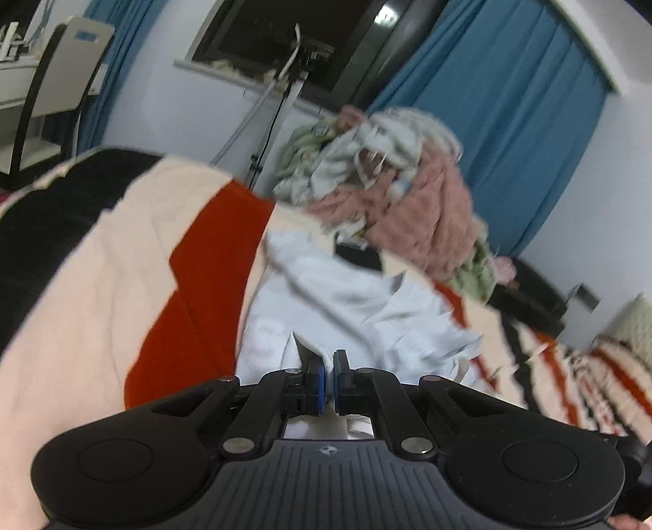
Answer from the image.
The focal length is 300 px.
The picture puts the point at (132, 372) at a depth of 6 inches.
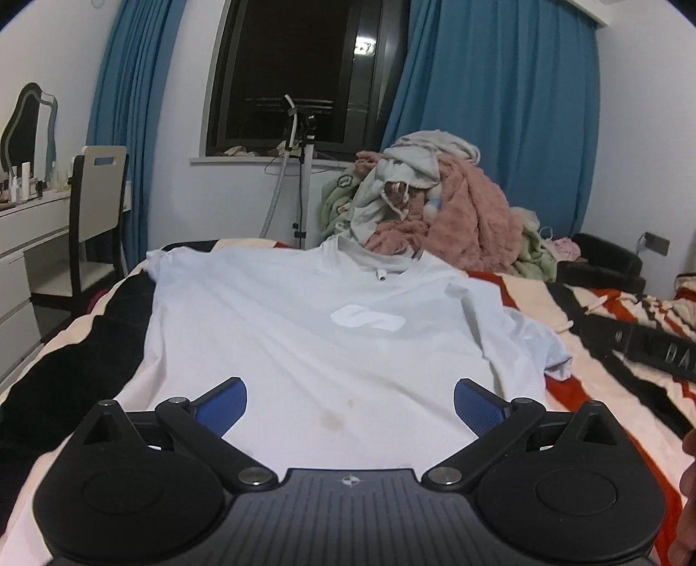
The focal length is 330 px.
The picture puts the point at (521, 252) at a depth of 50 inches.
